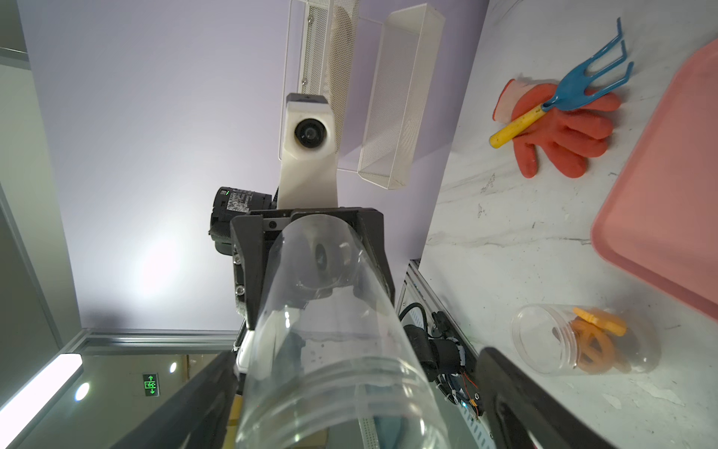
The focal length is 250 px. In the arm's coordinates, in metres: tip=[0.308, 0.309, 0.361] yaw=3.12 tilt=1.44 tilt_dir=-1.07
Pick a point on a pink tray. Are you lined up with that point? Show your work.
Pink tray: at (651, 234)
Where the gripper would land if lowered straight down: (356, 363)
Offset right in the image: about -0.042 m (as if seen from straight overhead; perspective puts the point's pixel right of the landing spot)
Offset up in the image: about 0.125 m
Image right, in the arm's axes = (cos(yaw), sin(yaw)) = (cos(3.12), sin(3.12)) = (-1.000, 0.022)
Image up, in the arm's axes = (-sin(yaw), cos(yaw)) = (-0.022, -1.000)
Move = offset right * image right + offset up * image up = -0.042 * (-1.000, 0.022) + 0.125 * (-0.022, -1.000) = (0.039, -0.126) m
New position = tip + move = (0.308, 0.309) + (0.039, -0.126) = (0.347, 0.183) m
Length of the move = sqrt(0.039^2 + (-0.126)^2) = 0.132 m
Lined up (within 0.02 m)? 0.132 >= 0.02, so no
